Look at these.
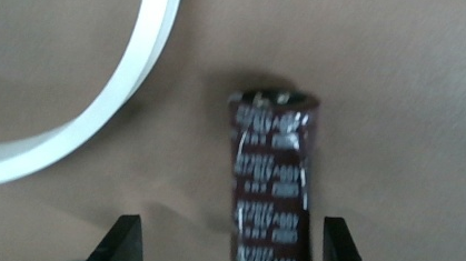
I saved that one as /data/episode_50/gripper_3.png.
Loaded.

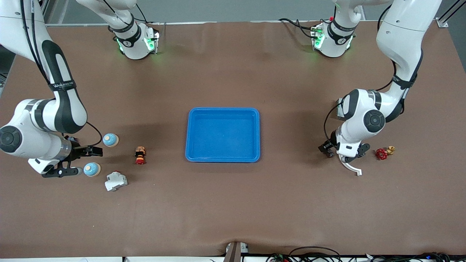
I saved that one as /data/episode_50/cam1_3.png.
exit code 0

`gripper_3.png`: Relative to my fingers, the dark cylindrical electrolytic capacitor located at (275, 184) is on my right.
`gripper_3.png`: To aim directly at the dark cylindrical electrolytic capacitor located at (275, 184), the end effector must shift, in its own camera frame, up.
